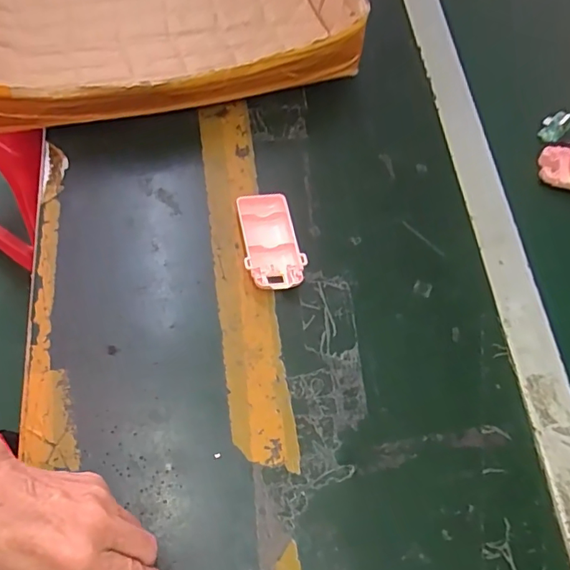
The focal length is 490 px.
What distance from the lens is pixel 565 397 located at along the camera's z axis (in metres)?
0.431

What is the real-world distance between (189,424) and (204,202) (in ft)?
0.687

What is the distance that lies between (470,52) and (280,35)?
0.295 metres

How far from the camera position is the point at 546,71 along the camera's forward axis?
0.757 metres

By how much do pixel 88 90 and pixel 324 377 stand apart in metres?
0.315

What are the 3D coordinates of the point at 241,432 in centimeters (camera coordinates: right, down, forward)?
(-3.3, 11.3, 36.6)

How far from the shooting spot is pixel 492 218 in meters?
0.509

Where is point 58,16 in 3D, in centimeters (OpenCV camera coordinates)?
(-23.8, -27.5, 53.8)

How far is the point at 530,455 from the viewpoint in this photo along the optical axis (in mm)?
405

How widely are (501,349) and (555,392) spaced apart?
51mm

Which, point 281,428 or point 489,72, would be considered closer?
point 281,428

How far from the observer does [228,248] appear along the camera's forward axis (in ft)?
1.458

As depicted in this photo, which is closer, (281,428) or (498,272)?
(281,428)

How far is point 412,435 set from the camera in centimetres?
39.4

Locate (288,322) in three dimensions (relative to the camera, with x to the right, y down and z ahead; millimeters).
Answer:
(1, 33, 425)

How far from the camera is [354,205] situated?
50.3 cm

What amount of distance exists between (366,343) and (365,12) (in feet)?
1.038

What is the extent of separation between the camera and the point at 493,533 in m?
0.367

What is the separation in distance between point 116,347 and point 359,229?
0.247m

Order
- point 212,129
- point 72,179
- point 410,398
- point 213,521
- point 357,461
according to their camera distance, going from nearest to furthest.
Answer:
point 213,521, point 357,461, point 410,398, point 72,179, point 212,129

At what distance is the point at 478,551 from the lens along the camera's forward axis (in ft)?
1.175

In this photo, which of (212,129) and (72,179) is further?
(212,129)

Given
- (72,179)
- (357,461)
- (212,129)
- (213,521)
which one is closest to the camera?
(213,521)
